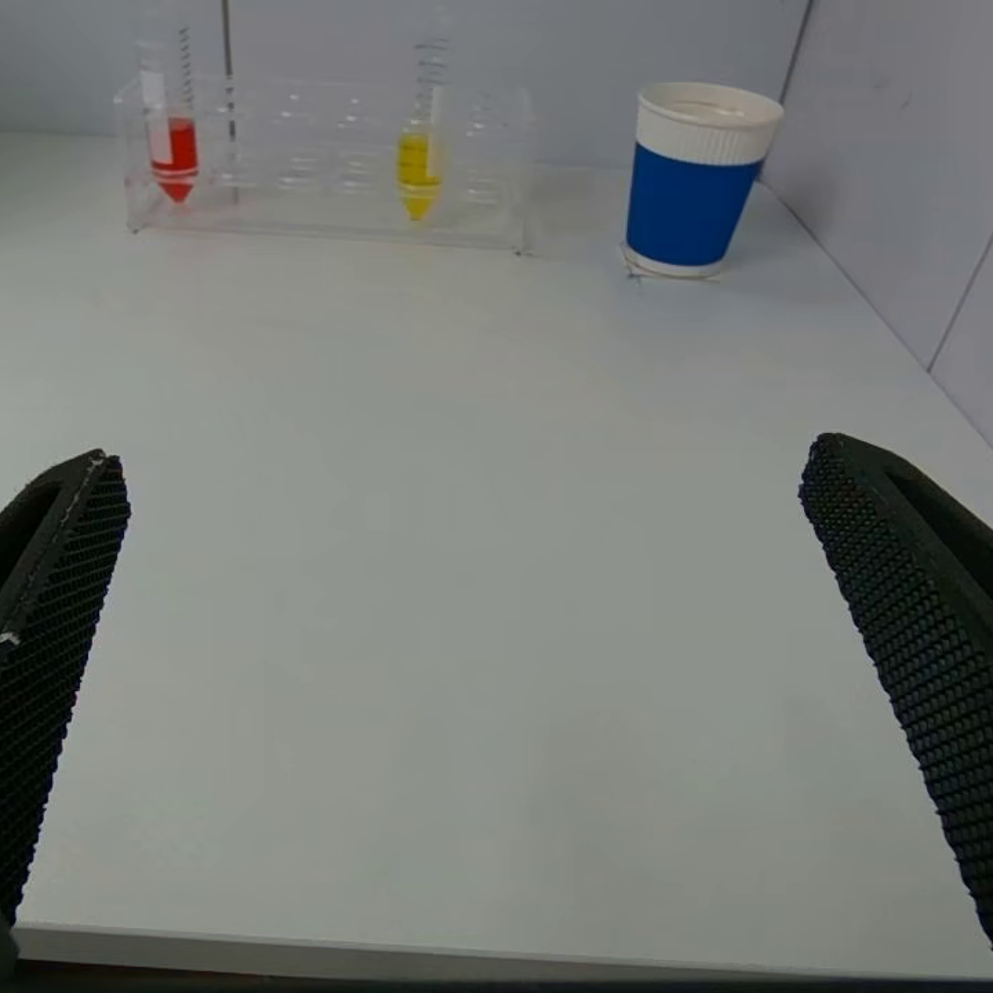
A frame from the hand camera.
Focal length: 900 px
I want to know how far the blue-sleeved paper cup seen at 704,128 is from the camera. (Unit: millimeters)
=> That's 457 mm.
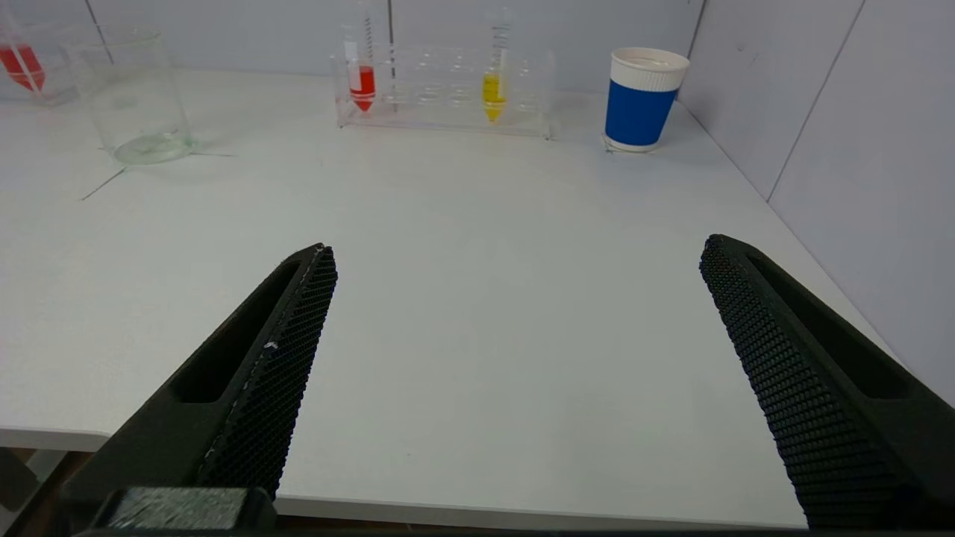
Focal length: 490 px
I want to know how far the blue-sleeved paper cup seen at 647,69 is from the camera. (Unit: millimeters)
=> That's 459 mm.
